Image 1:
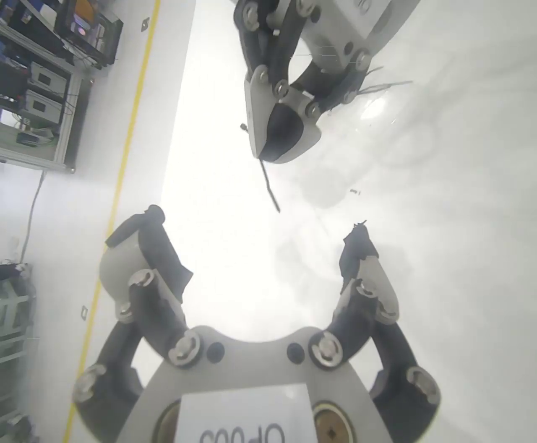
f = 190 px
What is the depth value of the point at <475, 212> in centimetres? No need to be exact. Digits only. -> 18
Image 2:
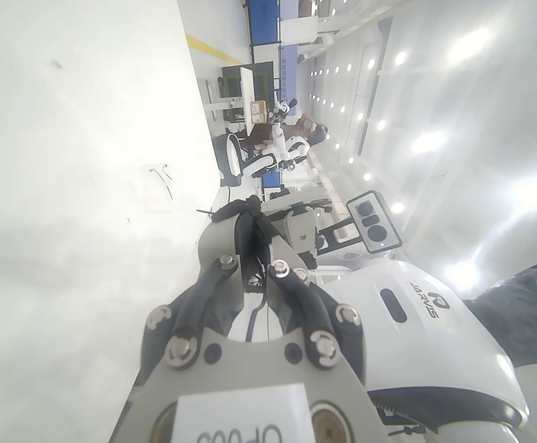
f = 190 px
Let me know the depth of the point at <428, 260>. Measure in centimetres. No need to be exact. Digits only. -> 385
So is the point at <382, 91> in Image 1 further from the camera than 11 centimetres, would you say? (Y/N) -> Y.
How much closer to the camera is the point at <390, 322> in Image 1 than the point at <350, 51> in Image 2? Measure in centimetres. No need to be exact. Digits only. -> 530
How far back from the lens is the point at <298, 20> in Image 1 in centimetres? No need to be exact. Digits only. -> 9
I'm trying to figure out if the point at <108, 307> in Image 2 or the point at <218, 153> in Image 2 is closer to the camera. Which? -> point at <108, 307> in Image 2
